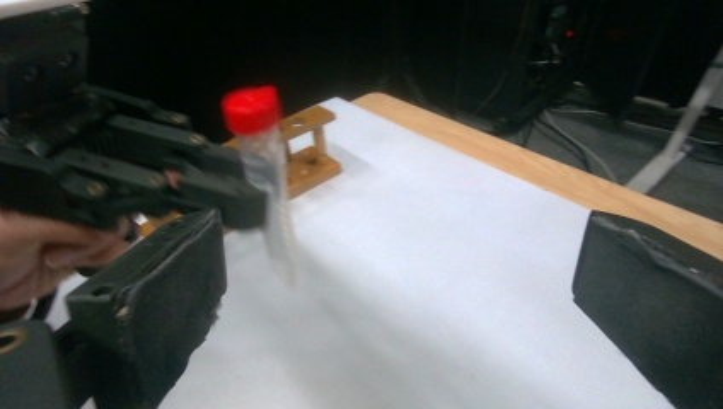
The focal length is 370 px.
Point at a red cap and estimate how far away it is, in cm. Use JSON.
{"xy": [249, 104], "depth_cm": 14.9}
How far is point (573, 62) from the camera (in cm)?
181.9
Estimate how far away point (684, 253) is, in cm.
6.7
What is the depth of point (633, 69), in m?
1.390
